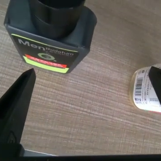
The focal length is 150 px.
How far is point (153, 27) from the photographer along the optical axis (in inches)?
10.08

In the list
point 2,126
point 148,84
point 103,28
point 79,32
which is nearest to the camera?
point 2,126

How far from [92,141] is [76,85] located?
0.080 meters

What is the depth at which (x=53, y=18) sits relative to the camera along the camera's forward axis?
7.1 centimetres

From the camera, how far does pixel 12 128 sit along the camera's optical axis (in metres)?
0.076

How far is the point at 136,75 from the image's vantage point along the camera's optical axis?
217mm

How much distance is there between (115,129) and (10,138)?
0.165 meters

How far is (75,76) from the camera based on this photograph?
0.209 meters

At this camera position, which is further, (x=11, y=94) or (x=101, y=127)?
(x=101, y=127)

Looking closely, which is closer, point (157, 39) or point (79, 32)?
point (79, 32)

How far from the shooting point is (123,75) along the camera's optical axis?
226mm

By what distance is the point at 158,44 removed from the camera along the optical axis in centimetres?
25.2

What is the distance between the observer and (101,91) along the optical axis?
213 millimetres

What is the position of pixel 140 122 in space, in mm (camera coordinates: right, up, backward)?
(90, -63, -220)

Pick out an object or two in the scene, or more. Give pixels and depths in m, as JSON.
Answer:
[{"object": "dark bottle", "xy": [50, 33], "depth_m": 0.084}]

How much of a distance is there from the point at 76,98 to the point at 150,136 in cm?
12.8

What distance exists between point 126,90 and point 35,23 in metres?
0.177

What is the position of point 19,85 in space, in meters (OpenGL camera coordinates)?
(-0.039, -0.003, -0.094)
